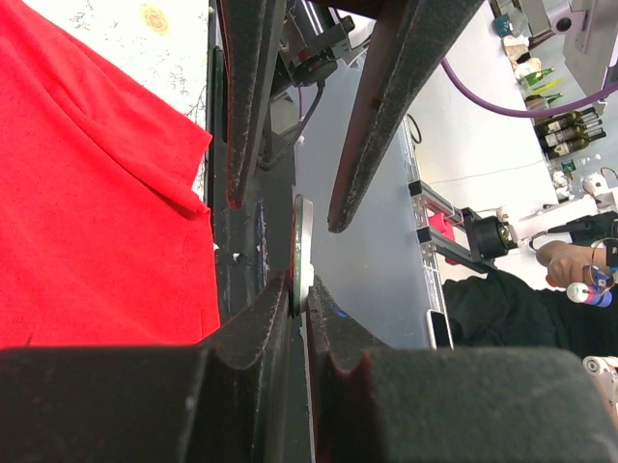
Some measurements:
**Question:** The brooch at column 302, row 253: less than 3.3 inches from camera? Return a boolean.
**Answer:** False

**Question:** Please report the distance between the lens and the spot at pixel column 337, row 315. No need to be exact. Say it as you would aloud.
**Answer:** Four inches

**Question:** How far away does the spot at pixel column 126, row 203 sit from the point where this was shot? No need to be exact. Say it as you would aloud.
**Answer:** Twelve inches

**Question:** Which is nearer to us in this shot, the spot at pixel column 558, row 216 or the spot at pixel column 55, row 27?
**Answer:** The spot at pixel column 55, row 27

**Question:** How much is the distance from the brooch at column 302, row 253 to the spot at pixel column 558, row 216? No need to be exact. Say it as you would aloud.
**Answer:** Forty inches

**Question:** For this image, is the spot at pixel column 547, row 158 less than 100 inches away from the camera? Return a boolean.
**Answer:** True

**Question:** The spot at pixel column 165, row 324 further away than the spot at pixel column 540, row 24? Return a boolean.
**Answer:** False

